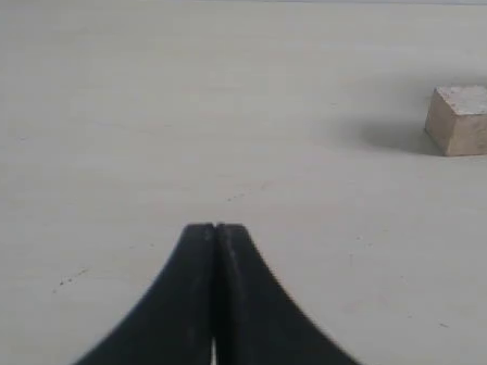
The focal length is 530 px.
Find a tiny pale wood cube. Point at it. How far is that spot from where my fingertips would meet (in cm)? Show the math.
Where the fingertips would meet: pixel (221, 264), depth ≈ 12.0 cm
Tiny pale wood cube: pixel (466, 118), depth ≈ 39.9 cm
Forward = object depth - fingertip depth = 39.9 - 12.0 = 27.9 cm
Right of the fingertips ≈ 18.5 cm
Down from the fingertips ≈ -3.4 cm
Distance = √(forward² + right² + down²) = √(27.9² + 18.5² + (-3.4)²) = 33.6 cm
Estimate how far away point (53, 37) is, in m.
0.588
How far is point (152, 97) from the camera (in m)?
0.490
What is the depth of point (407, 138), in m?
0.439
